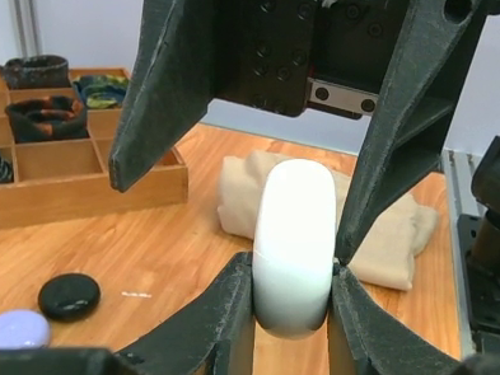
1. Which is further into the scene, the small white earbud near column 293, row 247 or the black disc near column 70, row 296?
the black disc
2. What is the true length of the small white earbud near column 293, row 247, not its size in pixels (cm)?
about 4.7 cm
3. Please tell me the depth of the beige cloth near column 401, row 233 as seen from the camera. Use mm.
about 536 mm
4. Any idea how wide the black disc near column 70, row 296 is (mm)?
about 47 mm
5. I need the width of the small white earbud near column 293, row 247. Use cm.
about 1.9 cm
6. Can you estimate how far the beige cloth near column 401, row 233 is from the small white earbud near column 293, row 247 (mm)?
about 436 mm
